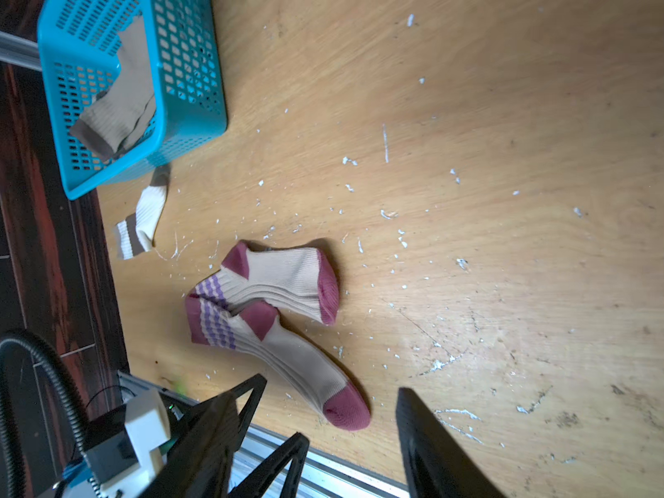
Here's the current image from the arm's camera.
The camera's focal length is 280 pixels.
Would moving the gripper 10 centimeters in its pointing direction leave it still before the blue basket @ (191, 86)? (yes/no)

yes

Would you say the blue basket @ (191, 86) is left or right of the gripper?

left

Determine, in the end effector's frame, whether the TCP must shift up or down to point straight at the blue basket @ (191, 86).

up

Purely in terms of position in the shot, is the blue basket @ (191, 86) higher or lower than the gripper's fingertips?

higher

